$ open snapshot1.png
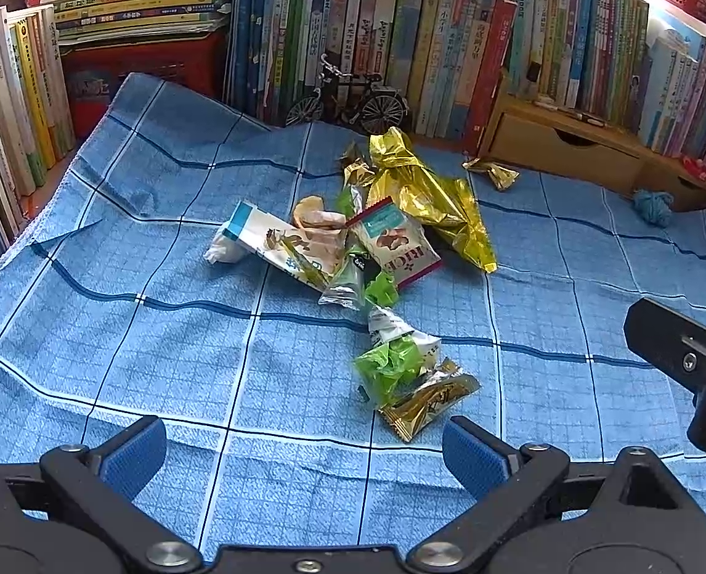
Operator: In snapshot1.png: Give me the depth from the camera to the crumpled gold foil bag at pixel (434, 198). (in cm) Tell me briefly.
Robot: 43.3 centimeters from the camera.
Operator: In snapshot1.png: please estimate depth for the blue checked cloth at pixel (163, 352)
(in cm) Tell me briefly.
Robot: Around 35.5 centimeters.
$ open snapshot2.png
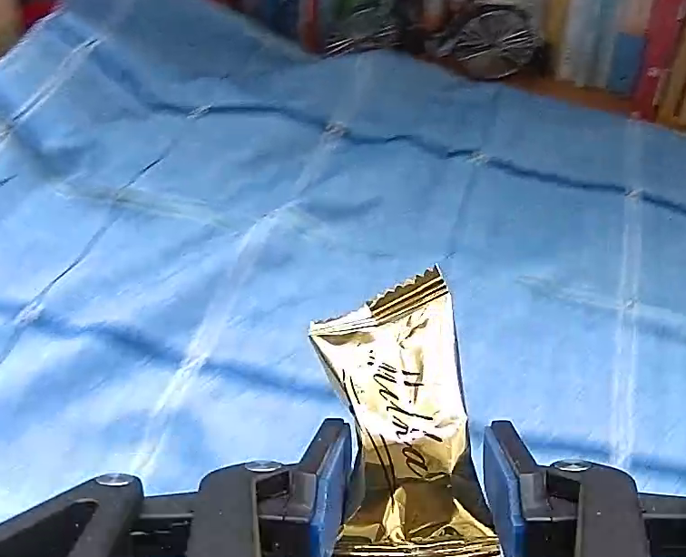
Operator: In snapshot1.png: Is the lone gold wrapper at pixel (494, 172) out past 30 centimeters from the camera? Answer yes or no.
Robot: yes
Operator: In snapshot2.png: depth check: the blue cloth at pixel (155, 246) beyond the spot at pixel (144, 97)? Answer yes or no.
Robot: no
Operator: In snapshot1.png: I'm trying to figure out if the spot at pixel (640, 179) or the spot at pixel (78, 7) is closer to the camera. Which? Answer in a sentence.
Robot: The spot at pixel (78, 7) is closer.
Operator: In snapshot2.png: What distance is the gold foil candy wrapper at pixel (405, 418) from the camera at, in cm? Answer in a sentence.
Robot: The gold foil candy wrapper at pixel (405, 418) sits about 14.9 centimeters away.
